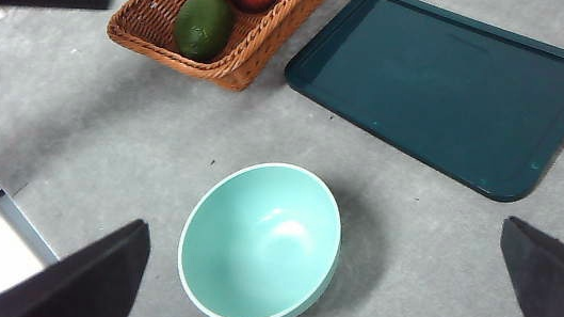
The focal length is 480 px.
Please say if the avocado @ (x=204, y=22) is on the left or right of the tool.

left

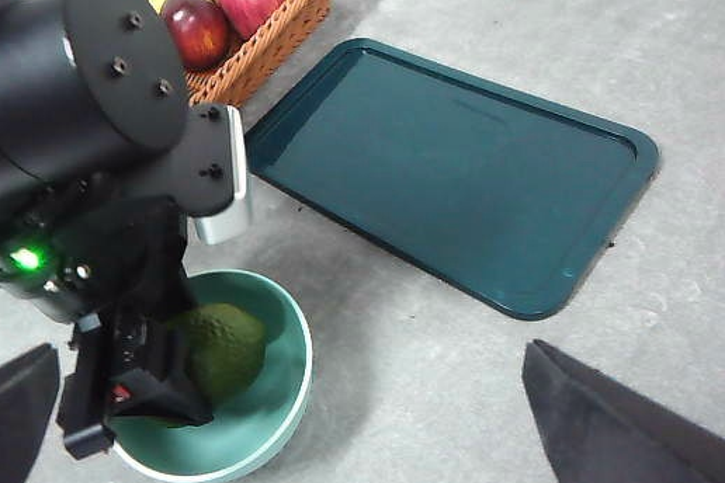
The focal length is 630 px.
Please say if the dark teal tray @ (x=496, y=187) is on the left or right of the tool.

right

